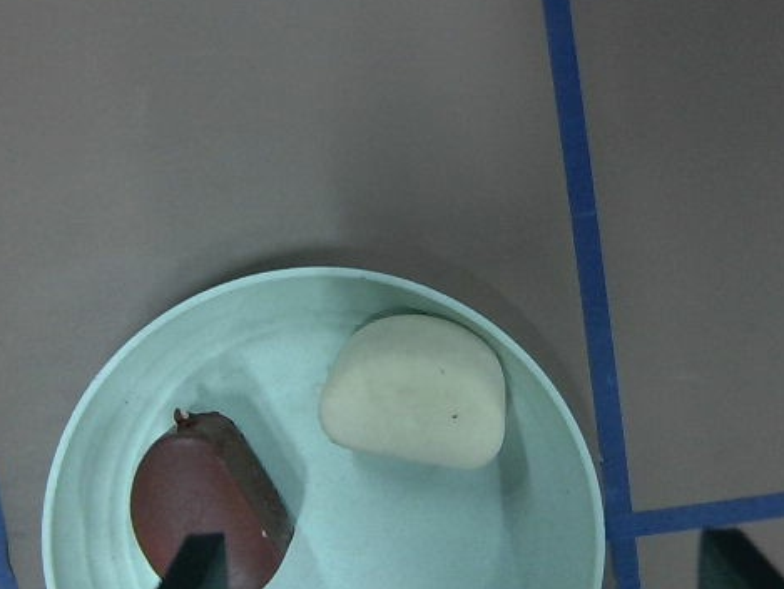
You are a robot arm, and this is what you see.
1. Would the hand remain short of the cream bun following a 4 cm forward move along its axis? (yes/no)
Yes.
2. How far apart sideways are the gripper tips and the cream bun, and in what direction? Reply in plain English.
Roughly 0.7 cm to the left for the cream bun.
